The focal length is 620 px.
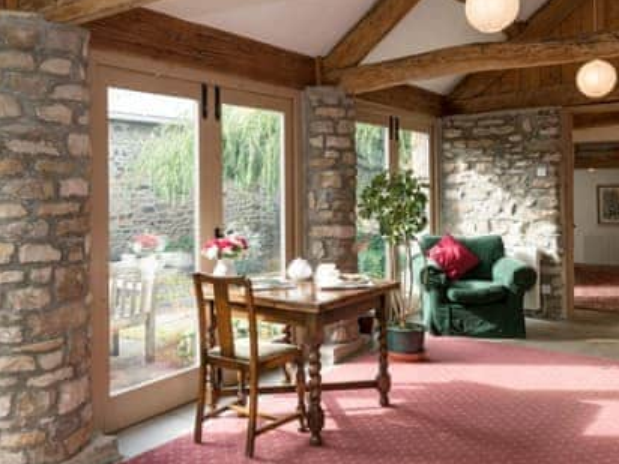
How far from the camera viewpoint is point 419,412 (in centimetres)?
410

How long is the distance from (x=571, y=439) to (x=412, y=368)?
1592mm

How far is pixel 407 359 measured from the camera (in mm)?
5221

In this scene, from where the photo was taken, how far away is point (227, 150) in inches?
180

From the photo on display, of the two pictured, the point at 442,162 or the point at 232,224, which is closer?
the point at 232,224

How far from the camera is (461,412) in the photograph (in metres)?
4.08

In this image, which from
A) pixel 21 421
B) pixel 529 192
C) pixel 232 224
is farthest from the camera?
pixel 529 192

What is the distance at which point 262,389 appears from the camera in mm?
3722

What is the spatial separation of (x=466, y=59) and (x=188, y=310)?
283 cm

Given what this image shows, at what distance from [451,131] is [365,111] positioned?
1.78 metres

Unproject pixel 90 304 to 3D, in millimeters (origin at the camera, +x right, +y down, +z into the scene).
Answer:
(-1197, 390, 3506)

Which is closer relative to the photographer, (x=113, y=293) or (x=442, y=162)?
(x=113, y=293)

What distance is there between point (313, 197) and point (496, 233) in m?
3.00

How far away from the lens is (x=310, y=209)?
5257mm

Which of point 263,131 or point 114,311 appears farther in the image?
point 263,131

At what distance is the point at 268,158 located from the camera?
16.3 ft

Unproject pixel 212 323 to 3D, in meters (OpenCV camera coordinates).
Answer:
(-0.59, 0.55, 3.88)

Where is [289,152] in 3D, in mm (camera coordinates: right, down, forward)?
(-166, -664, 5144)

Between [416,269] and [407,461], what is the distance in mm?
3460

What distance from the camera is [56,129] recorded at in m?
3.08

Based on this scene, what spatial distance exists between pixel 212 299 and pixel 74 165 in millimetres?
1098

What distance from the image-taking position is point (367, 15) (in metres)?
5.09

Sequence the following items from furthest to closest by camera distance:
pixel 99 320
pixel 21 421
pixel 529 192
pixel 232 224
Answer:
pixel 529 192 → pixel 232 224 → pixel 99 320 → pixel 21 421
